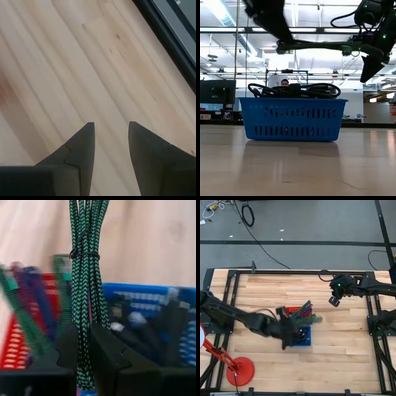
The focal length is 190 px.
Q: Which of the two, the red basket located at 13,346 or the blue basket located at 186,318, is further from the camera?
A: the red basket
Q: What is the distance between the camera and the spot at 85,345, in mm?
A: about 100 mm
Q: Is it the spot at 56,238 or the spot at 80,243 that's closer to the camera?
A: the spot at 80,243
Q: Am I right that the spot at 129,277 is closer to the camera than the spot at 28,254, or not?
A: yes
